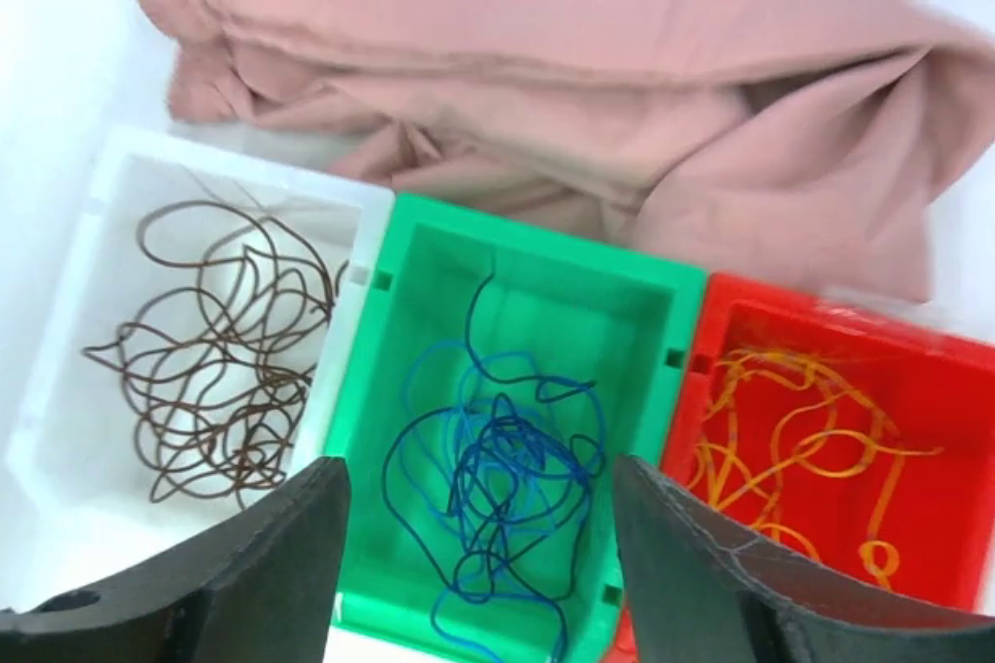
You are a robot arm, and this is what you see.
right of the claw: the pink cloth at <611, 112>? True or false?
true
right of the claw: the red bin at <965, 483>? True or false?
true
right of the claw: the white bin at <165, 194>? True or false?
false
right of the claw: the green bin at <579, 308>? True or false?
true
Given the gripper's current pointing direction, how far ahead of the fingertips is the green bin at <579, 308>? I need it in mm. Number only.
158
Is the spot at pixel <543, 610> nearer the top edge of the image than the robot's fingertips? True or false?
false
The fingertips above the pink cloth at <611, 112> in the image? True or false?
false
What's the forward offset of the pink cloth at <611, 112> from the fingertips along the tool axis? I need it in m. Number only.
0.188
